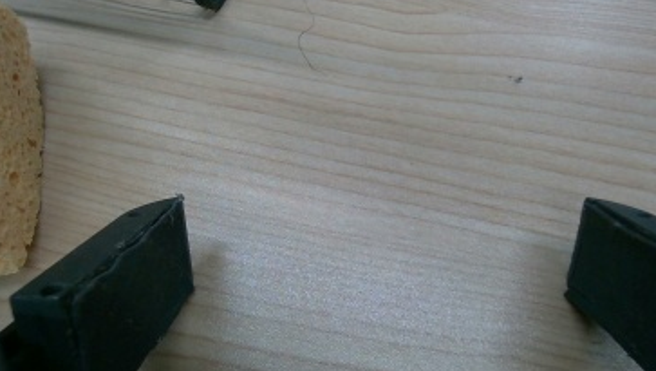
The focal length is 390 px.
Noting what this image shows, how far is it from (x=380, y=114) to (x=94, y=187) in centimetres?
8.5

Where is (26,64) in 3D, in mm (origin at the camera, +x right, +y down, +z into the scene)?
(-90, -36, 120)

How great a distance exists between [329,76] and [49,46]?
0.10 m

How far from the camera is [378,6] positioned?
13.9cm

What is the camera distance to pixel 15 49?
0.383 feet

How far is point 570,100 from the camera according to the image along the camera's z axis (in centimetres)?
11.8

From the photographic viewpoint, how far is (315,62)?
5.07 inches

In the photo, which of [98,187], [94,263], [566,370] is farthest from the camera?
[98,187]

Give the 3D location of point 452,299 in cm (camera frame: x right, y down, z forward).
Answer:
(3.0, 2.8, 9.4)

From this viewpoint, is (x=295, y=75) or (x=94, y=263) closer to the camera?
(x=94, y=263)

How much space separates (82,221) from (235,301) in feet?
0.16

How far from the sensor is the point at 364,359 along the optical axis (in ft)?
0.29

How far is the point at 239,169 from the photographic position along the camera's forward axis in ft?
0.37

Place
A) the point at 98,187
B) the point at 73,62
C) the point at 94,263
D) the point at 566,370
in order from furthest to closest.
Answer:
the point at 73,62, the point at 98,187, the point at 566,370, the point at 94,263

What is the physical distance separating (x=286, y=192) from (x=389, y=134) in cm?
3.5

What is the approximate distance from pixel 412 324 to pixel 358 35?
0.09 metres

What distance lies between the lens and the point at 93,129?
0.12 m

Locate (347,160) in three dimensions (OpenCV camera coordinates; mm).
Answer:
(6, -7, 112)

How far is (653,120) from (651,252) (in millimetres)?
74

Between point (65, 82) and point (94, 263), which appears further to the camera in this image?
point (65, 82)

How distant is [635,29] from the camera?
0.13 metres

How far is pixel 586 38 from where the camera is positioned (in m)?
0.13

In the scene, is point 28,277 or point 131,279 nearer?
point 131,279
